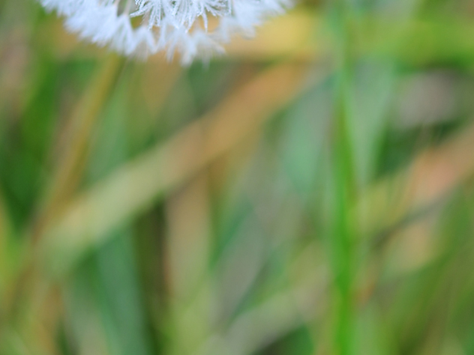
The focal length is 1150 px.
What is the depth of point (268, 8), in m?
0.128
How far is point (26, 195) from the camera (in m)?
0.191
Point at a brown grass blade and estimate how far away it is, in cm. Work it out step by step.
Position in the image: (166, 165)
Opposite edges: (43, 257), (306, 68)
Size in the image = sqrt((306 - 43)^2 + (257 - 68)^2) = 324 px
Real size ≈ 5.4 cm
Depth = focal length * real size / size in the image = 1150 * 5.4 / 324 = 19.2 cm
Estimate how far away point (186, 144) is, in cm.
19.4
